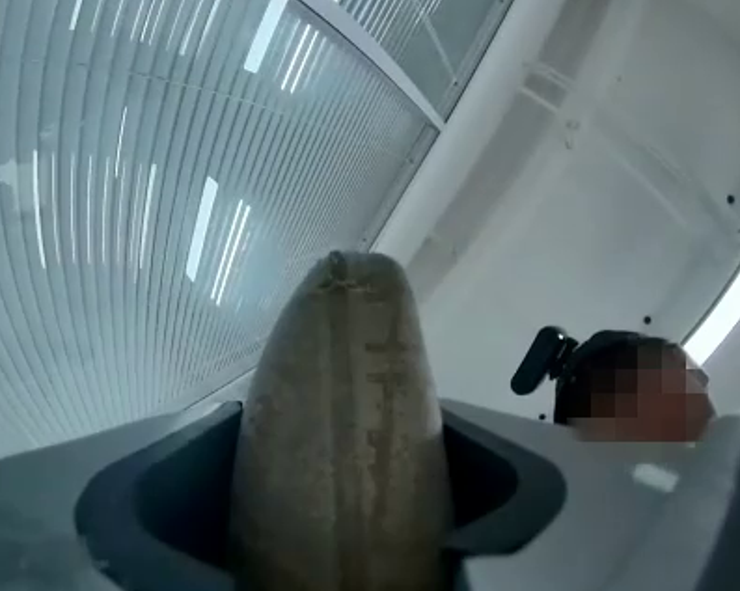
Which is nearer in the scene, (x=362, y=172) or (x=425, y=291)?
(x=362, y=172)

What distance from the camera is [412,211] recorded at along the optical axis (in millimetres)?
1411

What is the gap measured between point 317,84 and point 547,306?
227.8cm

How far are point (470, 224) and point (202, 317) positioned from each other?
205.0 cm

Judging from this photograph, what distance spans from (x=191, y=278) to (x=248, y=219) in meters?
0.168

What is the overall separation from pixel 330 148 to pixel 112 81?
472mm

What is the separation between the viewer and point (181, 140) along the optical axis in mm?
279

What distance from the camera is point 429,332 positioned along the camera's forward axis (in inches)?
99.70

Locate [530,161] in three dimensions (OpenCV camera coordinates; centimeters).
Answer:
(119.6, -92.3, 182.0)

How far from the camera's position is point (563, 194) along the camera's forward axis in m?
1.809

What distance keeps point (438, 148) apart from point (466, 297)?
145.9 centimetres

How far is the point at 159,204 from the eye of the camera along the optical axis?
315 millimetres

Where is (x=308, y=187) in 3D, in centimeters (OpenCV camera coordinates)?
(-14.0, -25.5, 61.6)

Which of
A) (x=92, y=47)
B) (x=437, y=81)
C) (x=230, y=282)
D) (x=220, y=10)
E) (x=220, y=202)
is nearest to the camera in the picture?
(x=92, y=47)

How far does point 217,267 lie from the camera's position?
529 mm

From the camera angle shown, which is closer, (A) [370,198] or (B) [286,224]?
(B) [286,224]

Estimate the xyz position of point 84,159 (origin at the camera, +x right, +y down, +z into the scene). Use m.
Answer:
(-0.308, -0.142, 0.187)

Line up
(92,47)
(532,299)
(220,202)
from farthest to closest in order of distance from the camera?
1. (532,299)
2. (220,202)
3. (92,47)

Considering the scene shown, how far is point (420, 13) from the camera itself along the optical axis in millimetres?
472

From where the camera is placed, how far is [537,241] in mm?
1986

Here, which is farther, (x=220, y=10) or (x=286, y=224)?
(x=286, y=224)

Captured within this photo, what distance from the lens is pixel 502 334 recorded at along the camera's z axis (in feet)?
7.495

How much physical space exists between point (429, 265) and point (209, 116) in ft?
7.274
